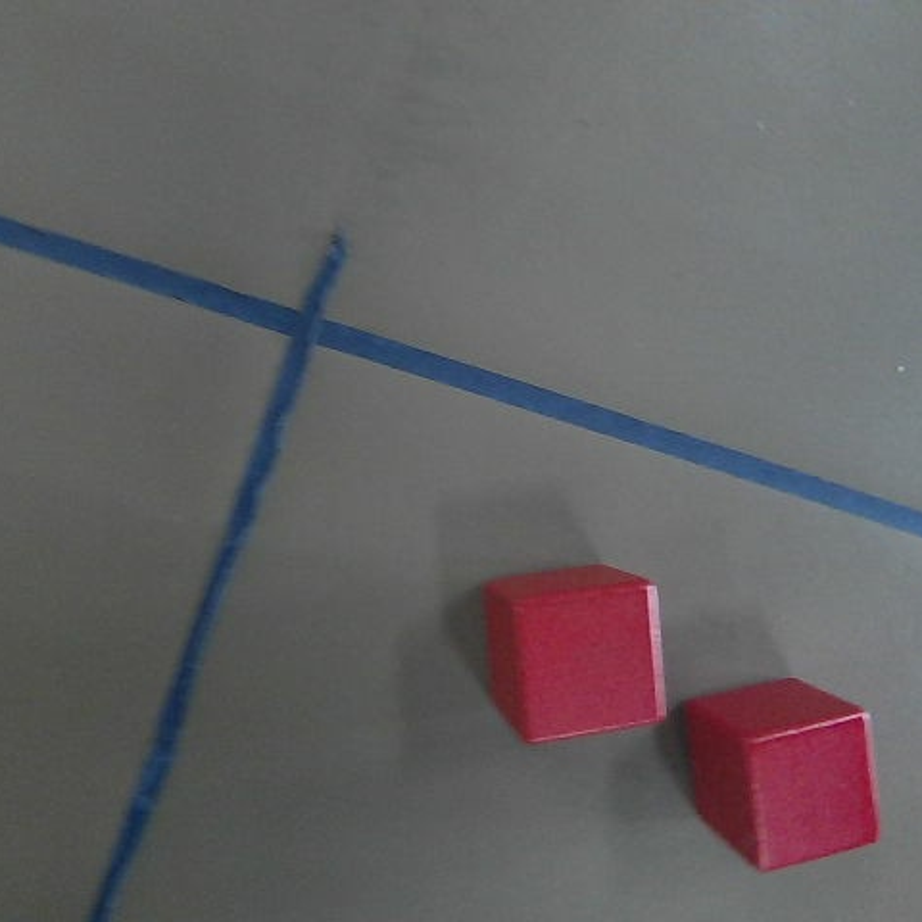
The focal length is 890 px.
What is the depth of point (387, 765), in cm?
33.9
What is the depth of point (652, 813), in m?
0.36
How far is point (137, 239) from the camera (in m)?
0.32
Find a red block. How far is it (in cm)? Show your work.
Position in the image: (784, 767)
Endpoints: (773, 682), (795, 863)
Span in the image = √((795 - 773)² + (863 - 682)²) = 182 px
True span ≈ 6.8 cm
Depth = focal length · true span / span in the image = 890 · 6.8 / 182 = 33.3 cm
